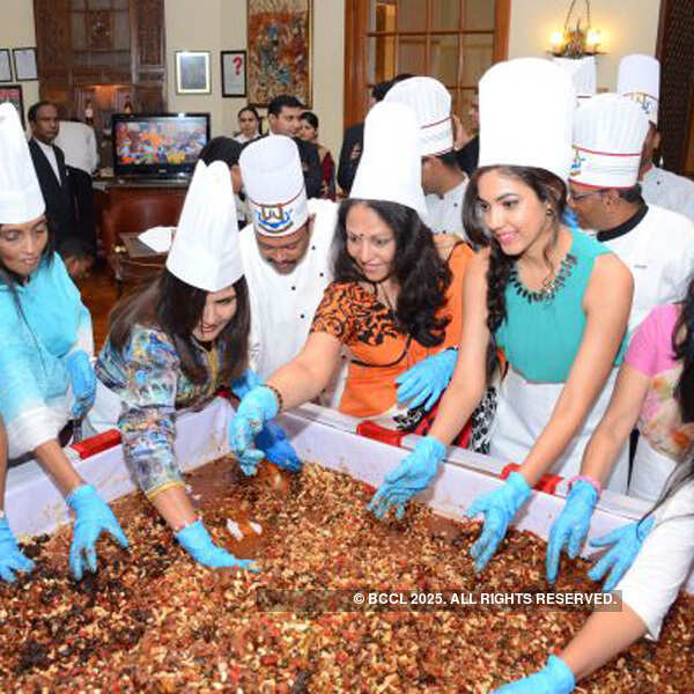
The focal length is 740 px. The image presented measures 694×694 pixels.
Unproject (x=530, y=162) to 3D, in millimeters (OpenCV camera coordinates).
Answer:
(328, -330, 1330)

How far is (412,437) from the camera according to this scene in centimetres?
155

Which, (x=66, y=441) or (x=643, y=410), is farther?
(x=66, y=441)

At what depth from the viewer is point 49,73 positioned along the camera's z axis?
745 cm

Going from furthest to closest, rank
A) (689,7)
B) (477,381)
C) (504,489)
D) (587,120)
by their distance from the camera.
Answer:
(689,7)
(587,120)
(477,381)
(504,489)

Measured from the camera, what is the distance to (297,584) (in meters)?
1.25

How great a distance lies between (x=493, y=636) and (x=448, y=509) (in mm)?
341

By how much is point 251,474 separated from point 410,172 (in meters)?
0.73

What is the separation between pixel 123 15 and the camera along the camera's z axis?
7273 millimetres

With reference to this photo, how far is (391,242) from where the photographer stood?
1.58 meters

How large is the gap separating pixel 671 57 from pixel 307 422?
184 inches

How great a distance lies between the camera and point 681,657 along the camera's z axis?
1116 mm

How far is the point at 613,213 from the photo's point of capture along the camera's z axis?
1953 mm

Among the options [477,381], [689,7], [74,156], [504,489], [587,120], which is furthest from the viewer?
[74,156]

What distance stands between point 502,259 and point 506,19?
4.68 m

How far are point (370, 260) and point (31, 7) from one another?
24.3 ft

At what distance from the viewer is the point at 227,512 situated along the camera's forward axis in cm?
148

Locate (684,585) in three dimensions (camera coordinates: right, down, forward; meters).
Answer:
(0.56, 0.40, 1.24)

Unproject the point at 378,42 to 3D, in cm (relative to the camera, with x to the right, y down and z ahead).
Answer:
(27, -258, 629)

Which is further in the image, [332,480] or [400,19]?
[400,19]

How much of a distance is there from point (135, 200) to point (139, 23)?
3.62m

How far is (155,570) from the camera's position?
50.7 inches

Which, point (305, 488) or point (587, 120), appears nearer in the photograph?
point (305, 488)
